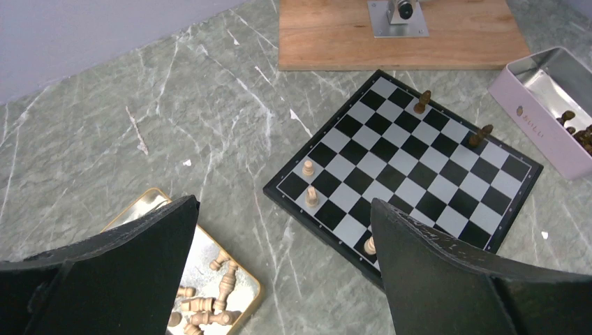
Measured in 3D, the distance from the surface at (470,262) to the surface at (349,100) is 42.5 cm.
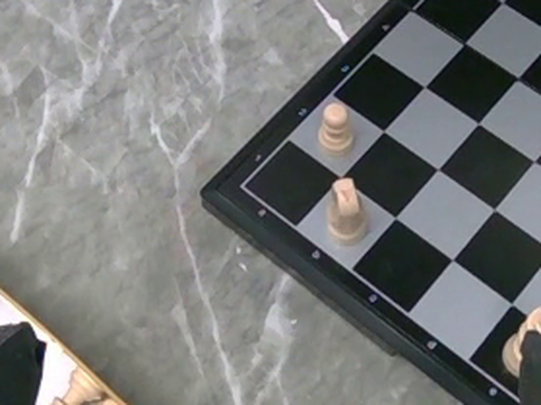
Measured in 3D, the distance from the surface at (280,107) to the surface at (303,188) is 5.7 cm.
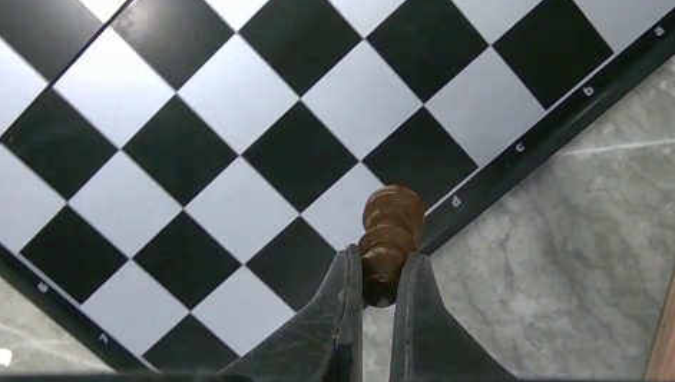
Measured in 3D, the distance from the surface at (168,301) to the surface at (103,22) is 11.0 cm.
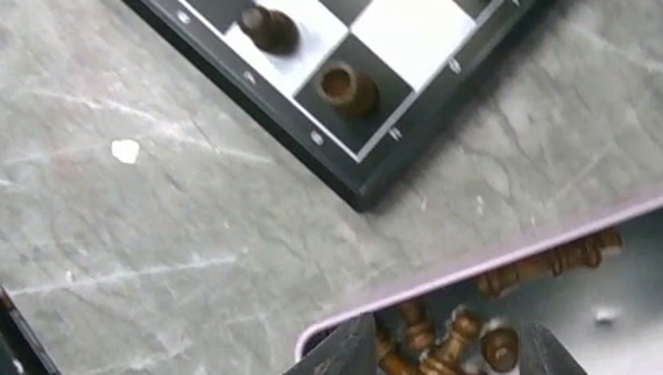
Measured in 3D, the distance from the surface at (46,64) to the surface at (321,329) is 15.3 cm.
